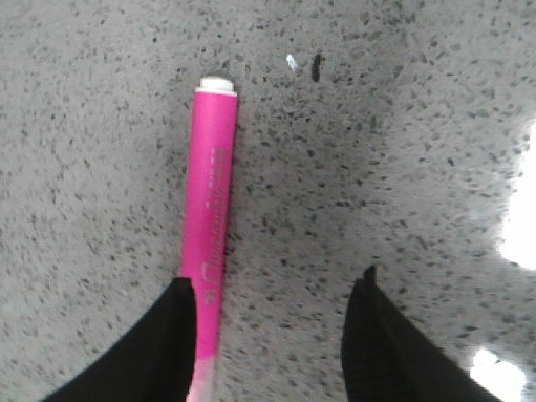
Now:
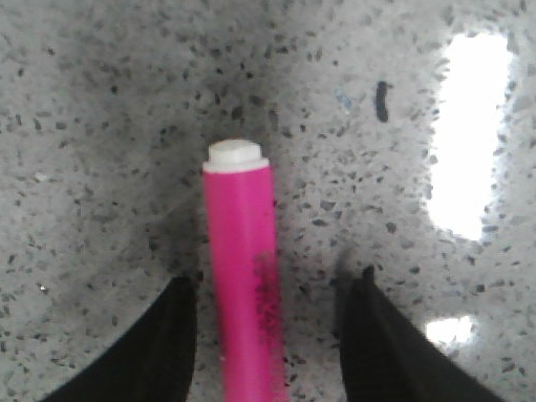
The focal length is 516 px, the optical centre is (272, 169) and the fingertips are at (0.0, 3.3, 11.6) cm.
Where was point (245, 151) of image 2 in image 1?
[223, 83]
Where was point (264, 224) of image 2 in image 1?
[225, 130]
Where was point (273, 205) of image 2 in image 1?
[236, 125]
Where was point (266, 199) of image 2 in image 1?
[231, 117]
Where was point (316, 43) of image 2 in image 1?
[281, 25]
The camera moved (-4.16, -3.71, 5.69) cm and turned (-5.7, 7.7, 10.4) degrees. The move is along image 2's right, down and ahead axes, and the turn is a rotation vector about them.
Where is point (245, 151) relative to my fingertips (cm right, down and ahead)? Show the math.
Same point in image 1: (223, 83)
Lens distortion: small
Corrected for the turn = (223, 83) rotated by (5.7, -7.7, -10.4) degrees = (130, 44)
Shift in x = 130 − 245 = -115 px
Pixels from centre = 130 − 272 = -142 px
Depth = (focal length × move right − pixels from centre × move ahead) ÷ shift = (516 × (-4.16) − (-142) × 5.69) ÷ (-115) = (-2146.56 − (-807.98)) ÷ (-115) = -1338.58 ÷ (-115) = 11.6 cm
Right of the camera = (x − centre x) × depth ÷ focal length = (245 − 272) × 11.6 ÷ 516 = -0.6 cm
Down from the camera = (y − centre y) × depth ÷ focal length = (151 − 169) × 11.6 ÷ 516 = -0.4 cm
From the fingertips = (right, down, depth) − fingertips = (-0.6, -0.4, 11.6) − (0.0, 3.3, 11.6) = (-0.6, -3.7, 0.0) cm
Is that point where the fingertips would close? no
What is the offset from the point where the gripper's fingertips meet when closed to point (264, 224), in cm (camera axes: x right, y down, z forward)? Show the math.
Same point in image 1: (225, 130)
Lens distortion: small
Corrected for the turn = (225, 130) rotated by (5.7, -7.7, -10.4) degrees = (142, 92)
Shift in y = 92 − 224 = -132 px
Pixels from centre = 92 − 169 = -77 px
Depth = (focal length × move down − pixels from centre × move ahead) ÷ shift = (516 × (-3.71) − (-77) × 5.69) ÷ (-132) = (-1914.36 − (-438.13)) ÷ (-132) = -1476.23 ÷ (-132) = 11.2 cm
Right of the camera = (x − centre x) × depth ÷ focal length = (264 − 272) × 11.2 ÷ 516 = -0.2 cm
Down from the camera = (y − centre y) × depth ÷ focal length = (224 − 169) × 11.2 ÷ 516 = 1.2 cm
From the fingertips = (right, down, depth) − fingertips = (-0.2, 1.2, 11.2) − (0.0, 3.3, 11.6) = (-0.2, -2.1, -0.4) cm
Is that point where the fingertips would close? no
